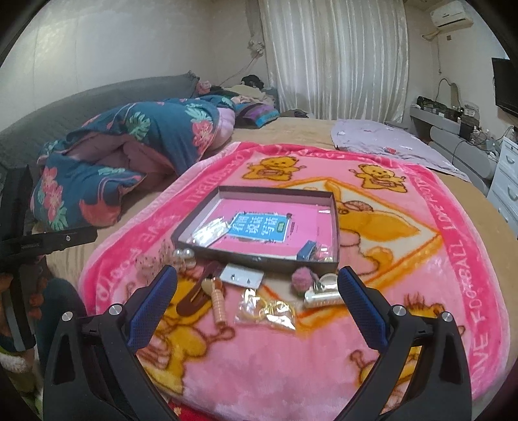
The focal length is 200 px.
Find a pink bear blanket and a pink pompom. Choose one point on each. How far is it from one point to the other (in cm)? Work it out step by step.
Pink bear blanket: at (412, 244), depth ≈ 31.5 cm
Pink pompom: at (303, 277), depth ≈ 26.6 cm
Gap in the image plane ≈ 26.0 cm
Depth gap = 31.5 - 26.6 = 4.9 cm
Distance = sqrt(gap in the image plane^2 + depth gap^2) = sqrt(26.0^2 + 4.9^2) = 26.5 cm
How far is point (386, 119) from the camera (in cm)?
211.9
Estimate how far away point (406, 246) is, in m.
0.315
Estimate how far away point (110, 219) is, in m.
0.486
